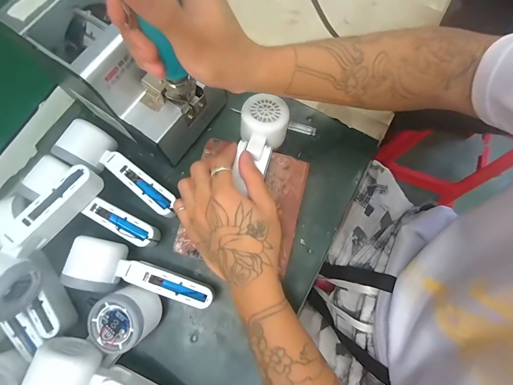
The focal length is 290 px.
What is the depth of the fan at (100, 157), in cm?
35.6
